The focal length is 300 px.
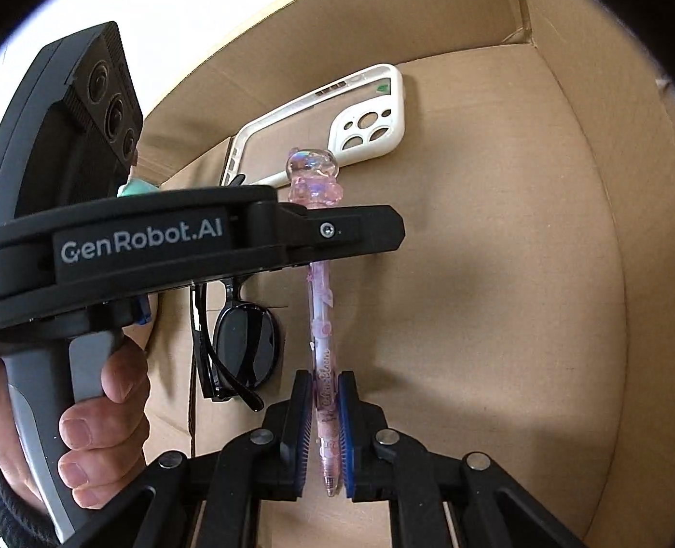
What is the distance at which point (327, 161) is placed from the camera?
0.394ft

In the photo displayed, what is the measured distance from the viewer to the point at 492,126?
12.8 cm

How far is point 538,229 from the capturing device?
107 mm

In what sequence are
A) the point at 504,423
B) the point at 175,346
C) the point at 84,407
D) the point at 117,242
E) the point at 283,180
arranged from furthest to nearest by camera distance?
the point at 175,346 → the point at 283,180 → the point at 504,423 → the point at 84,407 → the point at 117,242

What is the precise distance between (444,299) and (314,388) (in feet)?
0.218

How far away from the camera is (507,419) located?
0.095 meters

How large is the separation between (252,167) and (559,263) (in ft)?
0.702

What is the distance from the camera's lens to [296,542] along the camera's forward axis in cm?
12.1

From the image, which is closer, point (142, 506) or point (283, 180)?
point (142, 506)

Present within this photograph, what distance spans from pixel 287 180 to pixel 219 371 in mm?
127

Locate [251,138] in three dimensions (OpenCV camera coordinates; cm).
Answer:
(-7.3, -12.0, 23.2)

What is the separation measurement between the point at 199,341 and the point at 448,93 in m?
0.212

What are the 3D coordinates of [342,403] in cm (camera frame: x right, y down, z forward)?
(0.2, 4.4, 9.5)

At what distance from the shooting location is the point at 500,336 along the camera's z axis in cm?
10.6

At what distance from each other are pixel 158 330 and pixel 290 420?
22.1 cm

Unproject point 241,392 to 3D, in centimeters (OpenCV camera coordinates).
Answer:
(-5.4, 6.5, 14.9)

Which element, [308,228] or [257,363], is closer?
[308,228]

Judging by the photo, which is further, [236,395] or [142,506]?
[236,395]

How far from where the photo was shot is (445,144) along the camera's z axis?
14.0 cm

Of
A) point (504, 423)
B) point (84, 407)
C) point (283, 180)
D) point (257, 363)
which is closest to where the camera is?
point (84, 407)

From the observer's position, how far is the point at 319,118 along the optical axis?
191 millimetres

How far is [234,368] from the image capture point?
0.163 meters

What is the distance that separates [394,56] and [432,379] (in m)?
0.204
